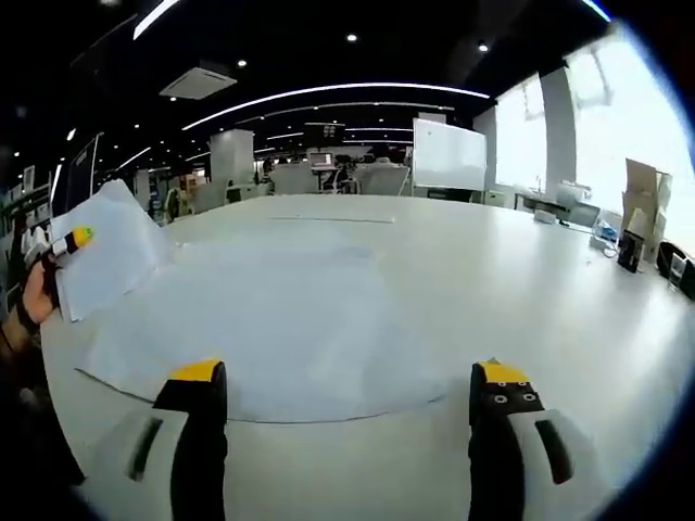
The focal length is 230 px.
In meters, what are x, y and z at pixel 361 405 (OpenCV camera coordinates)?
(0.007, 0.074, 0.103)

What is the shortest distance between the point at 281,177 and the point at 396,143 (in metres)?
3.121

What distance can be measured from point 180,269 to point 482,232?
0.564 m

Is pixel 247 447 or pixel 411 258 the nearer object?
pixel 247 447

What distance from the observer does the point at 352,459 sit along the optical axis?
2.88 inches

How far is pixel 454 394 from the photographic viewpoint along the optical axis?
0.338 ft

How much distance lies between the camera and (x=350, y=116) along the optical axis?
4.763 meters

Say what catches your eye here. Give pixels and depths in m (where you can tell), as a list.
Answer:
- whiteboard (449, 155): 1.770 m
- sheets (110, 255)
- white table (521, 282): 0.223 m
- cardboard box (642, 195)

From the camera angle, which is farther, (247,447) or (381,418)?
(381,418)

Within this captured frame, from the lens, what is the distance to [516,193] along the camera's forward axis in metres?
2.167

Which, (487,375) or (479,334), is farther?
(479,334)

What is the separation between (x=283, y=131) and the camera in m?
4.895

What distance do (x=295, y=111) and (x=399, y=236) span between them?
5.717 m

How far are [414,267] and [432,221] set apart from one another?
11.44 inches

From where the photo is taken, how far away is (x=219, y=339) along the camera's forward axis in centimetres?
14.4

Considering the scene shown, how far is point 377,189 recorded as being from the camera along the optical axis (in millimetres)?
1324

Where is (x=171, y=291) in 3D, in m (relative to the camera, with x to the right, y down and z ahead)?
(-0.204, 0.032, 0.205)

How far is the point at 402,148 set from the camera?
484.6 centimetres
